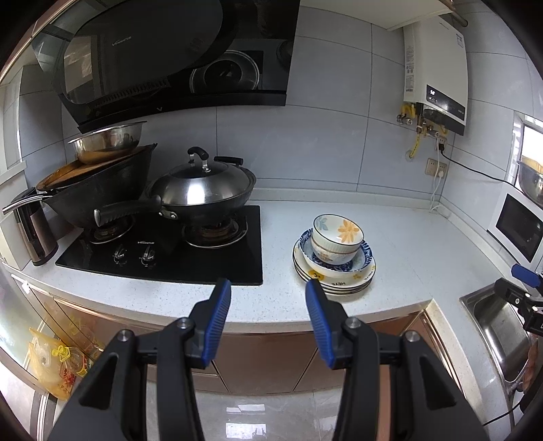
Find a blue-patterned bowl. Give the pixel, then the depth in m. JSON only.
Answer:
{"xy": [360, 260], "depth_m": 0.420}

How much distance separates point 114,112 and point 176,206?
55.0 cm

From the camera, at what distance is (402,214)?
812 mm

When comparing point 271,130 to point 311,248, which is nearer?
point 311,248

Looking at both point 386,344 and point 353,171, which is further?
point 353,171

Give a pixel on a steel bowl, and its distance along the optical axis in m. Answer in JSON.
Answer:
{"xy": [109, 139], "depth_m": 0.391}

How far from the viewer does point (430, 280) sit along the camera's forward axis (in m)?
0.423

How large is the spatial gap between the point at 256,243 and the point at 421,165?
2.923 feet

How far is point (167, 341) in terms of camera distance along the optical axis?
0.064 meters

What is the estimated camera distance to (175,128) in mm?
635

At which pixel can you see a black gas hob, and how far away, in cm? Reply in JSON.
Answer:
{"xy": [170, 248], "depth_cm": 50.7}

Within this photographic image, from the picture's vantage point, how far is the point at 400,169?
31.42 inches

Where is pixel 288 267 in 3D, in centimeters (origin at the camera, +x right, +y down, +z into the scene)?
(4.6, 9.3, 48.1)

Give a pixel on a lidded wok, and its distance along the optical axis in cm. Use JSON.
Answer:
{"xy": [204, 190], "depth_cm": 42.9}

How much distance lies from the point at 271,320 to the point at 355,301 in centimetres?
17.7

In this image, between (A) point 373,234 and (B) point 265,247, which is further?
(A) point 373,234

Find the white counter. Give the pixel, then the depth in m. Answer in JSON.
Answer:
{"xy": [407, 244], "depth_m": 0.581}

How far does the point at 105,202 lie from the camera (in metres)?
0.395

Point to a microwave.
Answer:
(519,227)

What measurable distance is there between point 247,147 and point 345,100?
1.357 feet

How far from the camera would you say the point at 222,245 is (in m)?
0.524

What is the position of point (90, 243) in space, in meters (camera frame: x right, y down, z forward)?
(-0.566, 0.049, 0.483)

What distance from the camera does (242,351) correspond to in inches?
16.31
